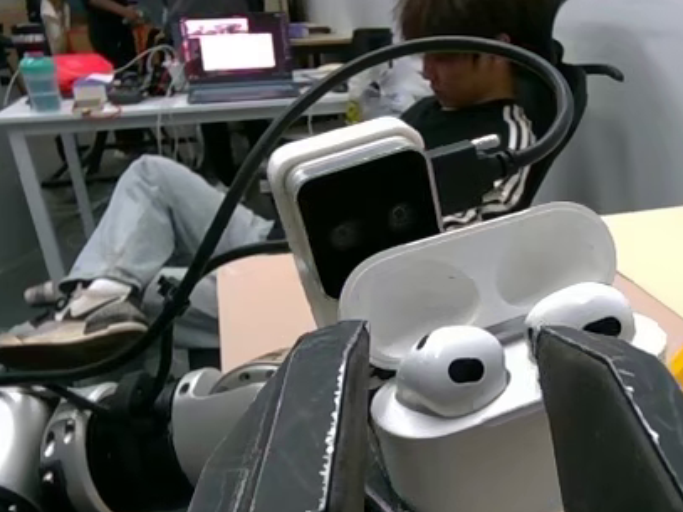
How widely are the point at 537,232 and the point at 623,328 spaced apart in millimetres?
35

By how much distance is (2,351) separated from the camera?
1054mm

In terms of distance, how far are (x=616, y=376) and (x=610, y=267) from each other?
89 mm

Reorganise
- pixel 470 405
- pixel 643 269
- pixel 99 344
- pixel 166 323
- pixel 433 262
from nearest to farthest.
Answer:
pixel 470 405
pixel 433 262
pixel 166 323
pixel 643 269
pixel 99 344

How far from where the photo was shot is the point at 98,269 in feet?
3.729

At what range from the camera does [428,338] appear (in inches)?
5.90

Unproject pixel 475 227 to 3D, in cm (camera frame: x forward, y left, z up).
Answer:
(16.7, -3.4, 0.7)

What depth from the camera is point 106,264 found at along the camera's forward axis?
1140 millimetres

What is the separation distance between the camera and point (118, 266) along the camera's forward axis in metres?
1.144

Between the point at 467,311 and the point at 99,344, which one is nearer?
the point at 467,311

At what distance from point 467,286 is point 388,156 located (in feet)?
0.147

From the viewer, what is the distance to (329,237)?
190 millimetres

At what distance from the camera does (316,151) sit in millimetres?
190

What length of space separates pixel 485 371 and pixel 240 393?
162mm

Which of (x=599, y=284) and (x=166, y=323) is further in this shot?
(x=166, y=323)

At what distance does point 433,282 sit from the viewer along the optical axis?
0.165 m

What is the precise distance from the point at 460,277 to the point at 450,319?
0.011 meters

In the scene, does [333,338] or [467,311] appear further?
[467,311]

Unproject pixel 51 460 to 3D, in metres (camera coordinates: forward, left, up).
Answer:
(0.295, 0.126, -0.089)

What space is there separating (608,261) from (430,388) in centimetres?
5.4

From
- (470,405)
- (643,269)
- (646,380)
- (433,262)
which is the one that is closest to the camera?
(646,380)

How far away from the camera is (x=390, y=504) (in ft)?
0.472

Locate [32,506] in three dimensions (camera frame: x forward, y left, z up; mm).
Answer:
(287, 131, -107)
